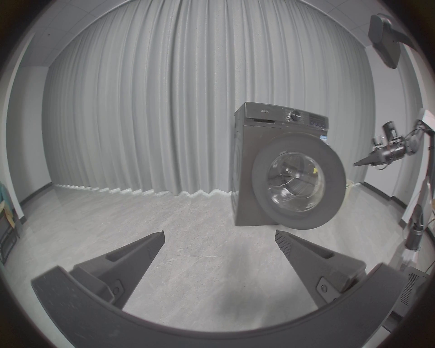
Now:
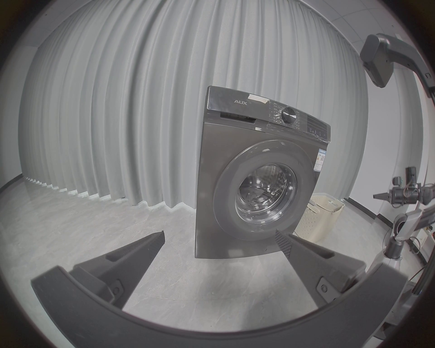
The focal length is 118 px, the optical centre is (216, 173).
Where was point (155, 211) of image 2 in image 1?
[195, 197]
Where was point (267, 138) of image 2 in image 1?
[283, 132]
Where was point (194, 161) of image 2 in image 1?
[227, 153]
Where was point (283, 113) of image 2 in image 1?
[291, 114]
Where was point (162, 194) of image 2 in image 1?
[199, 184]
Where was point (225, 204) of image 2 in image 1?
[259, 177]
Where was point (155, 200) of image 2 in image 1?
[195, 189]
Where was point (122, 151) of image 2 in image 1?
[167, 150]
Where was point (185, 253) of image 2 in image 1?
[227, 224]
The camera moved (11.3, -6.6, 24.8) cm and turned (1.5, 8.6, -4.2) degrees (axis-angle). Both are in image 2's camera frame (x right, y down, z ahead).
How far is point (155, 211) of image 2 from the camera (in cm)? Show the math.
Same point in image 1: (195, 197)
Lens distortion: too large to triangulate
Depth ≈ 94.0 cm
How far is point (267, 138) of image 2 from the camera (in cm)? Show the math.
Same point in image 1: (283, 132)
Lens distortion: too large to triangulate
Depth ≈ 39.1 cm
